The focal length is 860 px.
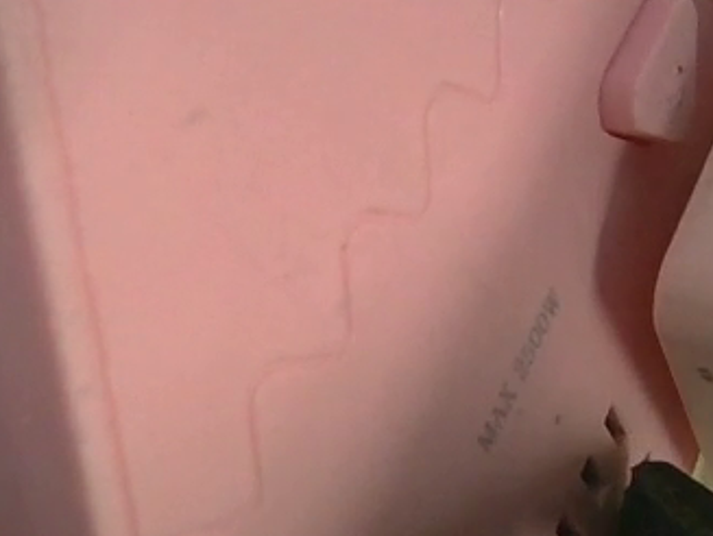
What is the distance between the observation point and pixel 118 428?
4.9cm

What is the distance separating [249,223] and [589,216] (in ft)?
0.15

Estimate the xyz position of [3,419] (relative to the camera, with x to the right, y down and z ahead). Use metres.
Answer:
(-0.021, 0.009, 0.050)

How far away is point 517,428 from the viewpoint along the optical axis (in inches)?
3.21

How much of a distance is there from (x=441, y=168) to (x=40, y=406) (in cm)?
3.6

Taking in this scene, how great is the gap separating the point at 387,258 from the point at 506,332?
1.9cm

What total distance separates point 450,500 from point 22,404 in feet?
0.13

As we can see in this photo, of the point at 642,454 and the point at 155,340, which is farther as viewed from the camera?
the point at 642,454

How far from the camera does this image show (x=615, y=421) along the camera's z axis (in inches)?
3.76

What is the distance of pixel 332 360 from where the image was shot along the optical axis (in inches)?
2.44

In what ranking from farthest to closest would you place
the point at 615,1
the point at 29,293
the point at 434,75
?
the point at 615,1
the point at 434,75
the point at 29,293

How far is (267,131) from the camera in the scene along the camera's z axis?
0.05 metres

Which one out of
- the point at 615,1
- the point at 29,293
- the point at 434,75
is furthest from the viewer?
the point at 615,1

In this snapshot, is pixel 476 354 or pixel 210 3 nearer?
pixel 210 3

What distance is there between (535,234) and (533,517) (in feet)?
0.09

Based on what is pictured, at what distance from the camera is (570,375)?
0.09m

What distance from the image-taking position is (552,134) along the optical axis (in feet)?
0.27

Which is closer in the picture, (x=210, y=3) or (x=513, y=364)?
(x=210, y=3)

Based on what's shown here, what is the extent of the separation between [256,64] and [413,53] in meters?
0.02

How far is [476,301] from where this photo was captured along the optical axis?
0.246 ft

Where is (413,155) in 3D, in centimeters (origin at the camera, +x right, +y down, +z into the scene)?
(0.4, -0.9, 6.6)

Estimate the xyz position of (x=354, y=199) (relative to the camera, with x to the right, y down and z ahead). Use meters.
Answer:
(0.000, -0.005, 0.061)

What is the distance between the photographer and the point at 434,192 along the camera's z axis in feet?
0.23
